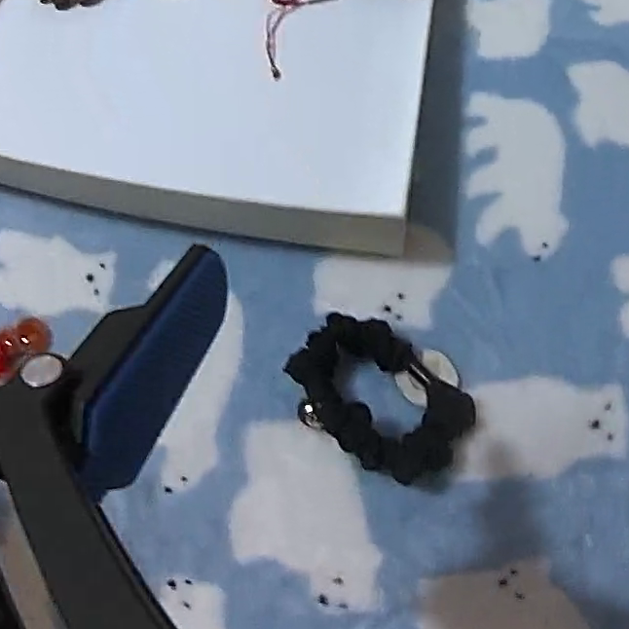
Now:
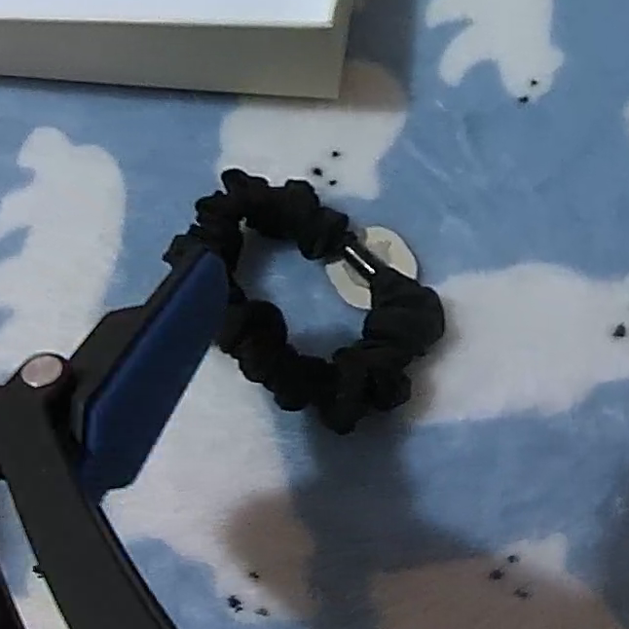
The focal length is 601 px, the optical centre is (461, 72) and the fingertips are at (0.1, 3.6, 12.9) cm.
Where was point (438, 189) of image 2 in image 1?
[473, 323]
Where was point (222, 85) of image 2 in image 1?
[313, 241]
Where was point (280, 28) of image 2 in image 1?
[365, 215]
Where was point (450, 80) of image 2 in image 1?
[483, 242]
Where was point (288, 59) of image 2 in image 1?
[367, 229]
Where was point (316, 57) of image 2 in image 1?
[389, 230]
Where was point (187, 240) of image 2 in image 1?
[298, 358]
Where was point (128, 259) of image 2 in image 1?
[248, 366]
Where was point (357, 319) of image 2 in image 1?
[417, 412]
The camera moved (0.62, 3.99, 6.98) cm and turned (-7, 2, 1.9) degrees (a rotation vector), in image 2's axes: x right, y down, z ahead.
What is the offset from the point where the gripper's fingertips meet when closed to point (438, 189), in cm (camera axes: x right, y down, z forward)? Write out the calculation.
In image 1: (473, 323)
Lens distortion: too large to triangulate
Depth ≈ 17.0 cm
Right of the camera = (x − centre x) × depth ÷ focal length = (438 − 461) × 17.0 ÷ 601 = -0.7 cm
Down from the camera = (y − centre y) × depth ÷ focal length = (189 − 72) × 17.0 ÷ 601 = 3.3 cm
Offset = (right, down, depth) − fingertips = (-0.7, 3.3, 17.0) − (0.1, 3.6, 12.9) = (-0.8, -0.3, 4.1) cm
Between the fingers? no
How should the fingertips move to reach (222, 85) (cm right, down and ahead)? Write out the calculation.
In image 1: (313, 241)
Lens distortion: too large to triangulate
Depth ≈ 17.6 cm
Right of the camera ≈ -7.4 cm
Down from the camera ≈ 0.4 cm
Offset = (right, down, depth) − fingertips = (-7.4, 0.4, 17.6) − (0.1, 3.6, 12.9) = (-7.5, -3.2, 4.7) cm
Between the fingers? no
